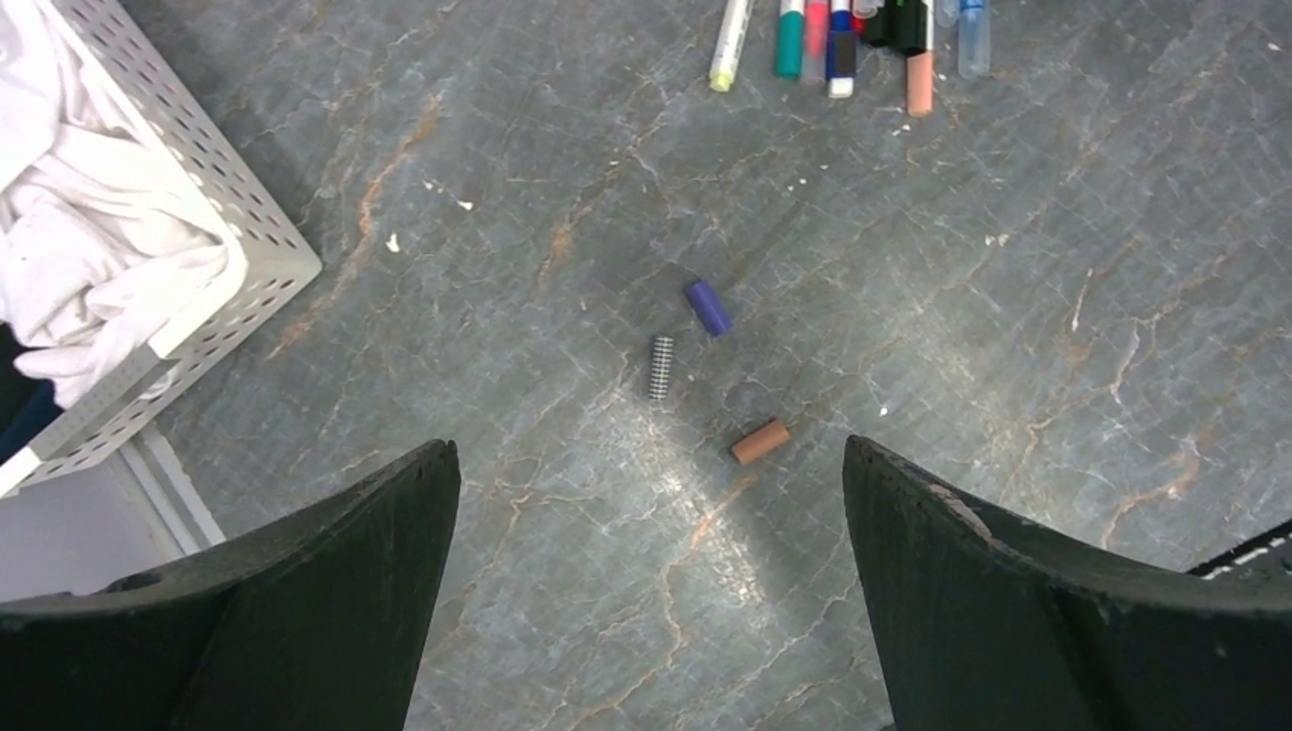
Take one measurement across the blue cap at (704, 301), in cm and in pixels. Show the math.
True size ≈ 3.0 cm
Endpoints: (694, 284), (723, 332)
Apparent size = √((723 - 694)² + (332 - 284)²) = 56 px
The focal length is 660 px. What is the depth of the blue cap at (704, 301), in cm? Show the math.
Distance from the camera = focal length · true size / apparent size = 660 · 3.0 / 56 = 35.4 cm
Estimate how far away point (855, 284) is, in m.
0.356
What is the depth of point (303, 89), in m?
0.367
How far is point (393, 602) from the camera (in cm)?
11.0
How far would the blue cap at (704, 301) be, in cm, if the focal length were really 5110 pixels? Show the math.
Distance from the camera = focal length · true size / apparent size = 5110 · 3.0 / 56 = 273.8 cm
